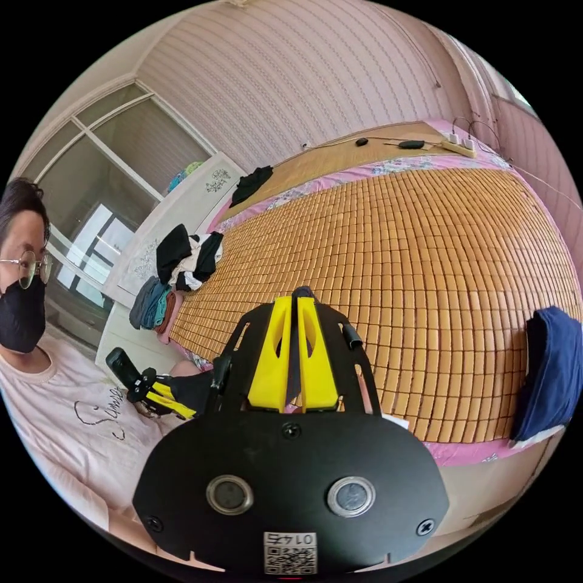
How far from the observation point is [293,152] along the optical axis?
125.9 cm

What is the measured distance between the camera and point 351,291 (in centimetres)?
37.3

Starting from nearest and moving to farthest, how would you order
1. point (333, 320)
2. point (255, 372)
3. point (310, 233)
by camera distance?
point (255, 372), point (333, 320), point (310, 233)

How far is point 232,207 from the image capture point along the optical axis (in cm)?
130.2

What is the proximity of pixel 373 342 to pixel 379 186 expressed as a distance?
549 millimetres

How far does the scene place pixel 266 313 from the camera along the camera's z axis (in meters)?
0.099

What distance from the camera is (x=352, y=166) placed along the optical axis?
0.664 metres

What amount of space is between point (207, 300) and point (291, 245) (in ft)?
1.484

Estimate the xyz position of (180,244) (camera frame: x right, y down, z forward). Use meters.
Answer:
(-0.547, -0.258, 0.701)

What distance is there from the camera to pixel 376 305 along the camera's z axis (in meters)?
0.326

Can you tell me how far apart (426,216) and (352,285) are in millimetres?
292

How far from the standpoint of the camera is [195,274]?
767mm

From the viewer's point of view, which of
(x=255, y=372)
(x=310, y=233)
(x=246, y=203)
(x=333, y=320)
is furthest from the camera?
(x=246, y=203)

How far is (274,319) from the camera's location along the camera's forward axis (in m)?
0.095

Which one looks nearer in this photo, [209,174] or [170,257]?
[170,257]

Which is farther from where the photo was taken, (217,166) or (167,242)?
(217,166)

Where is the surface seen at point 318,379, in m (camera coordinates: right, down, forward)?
(0.011, 0.034, 0.065)

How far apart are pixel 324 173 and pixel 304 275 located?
678 millimetres

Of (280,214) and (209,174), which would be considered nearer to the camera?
(280,214)

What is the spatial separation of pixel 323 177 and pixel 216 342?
90.1 centimetres

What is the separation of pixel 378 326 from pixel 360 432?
300 mm

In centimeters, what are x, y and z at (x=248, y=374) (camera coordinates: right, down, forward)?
(-1.9, 3.3, 6.7)

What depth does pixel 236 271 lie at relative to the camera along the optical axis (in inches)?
27.27
